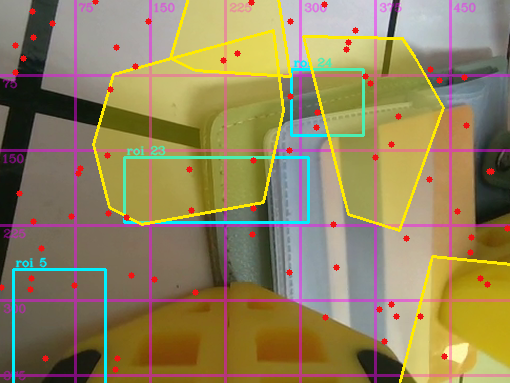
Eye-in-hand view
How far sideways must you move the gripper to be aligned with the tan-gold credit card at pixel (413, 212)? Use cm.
right: 5.0
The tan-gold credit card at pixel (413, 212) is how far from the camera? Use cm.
11.2
